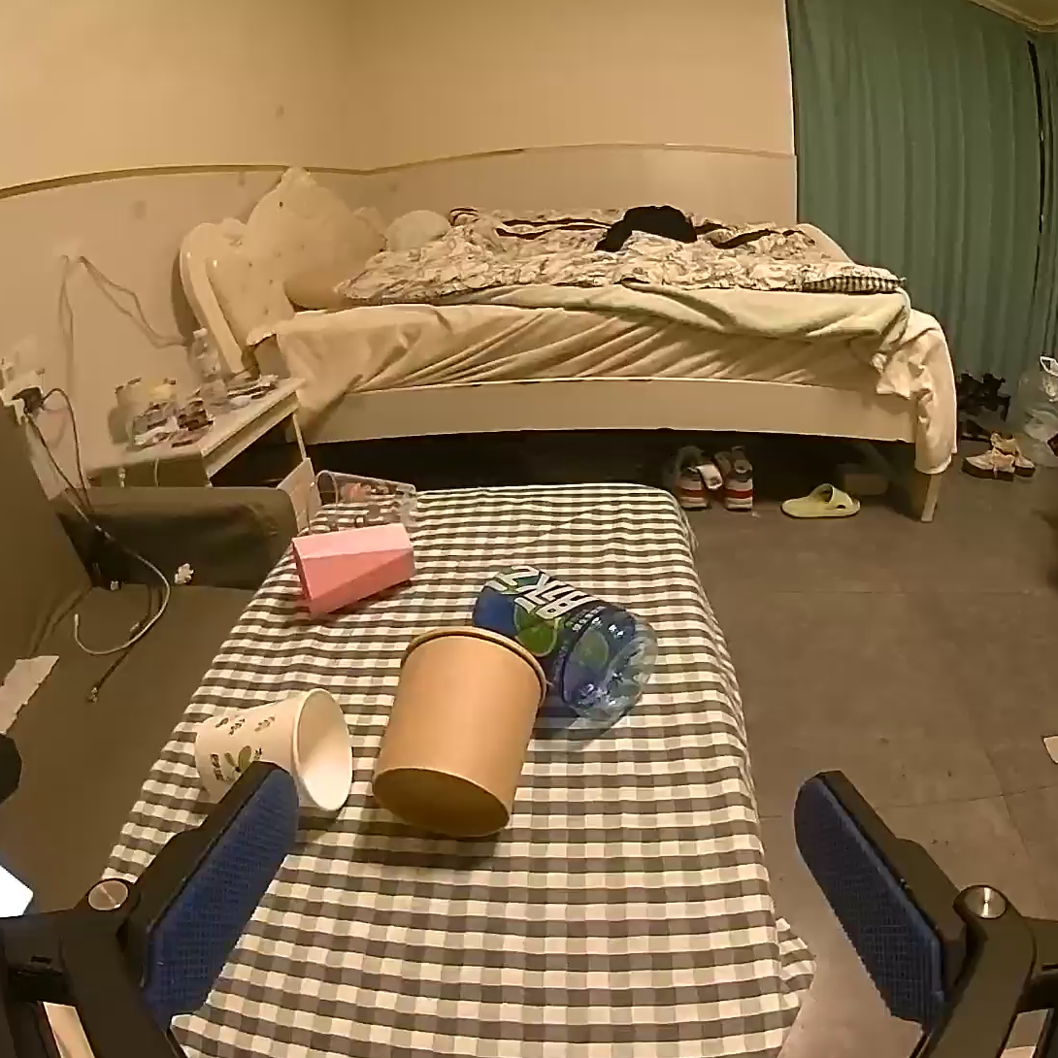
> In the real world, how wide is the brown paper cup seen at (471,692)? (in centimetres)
7.2 cm
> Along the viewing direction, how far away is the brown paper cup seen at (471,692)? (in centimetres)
29.9 cm
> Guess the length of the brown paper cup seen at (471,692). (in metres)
0.113 m
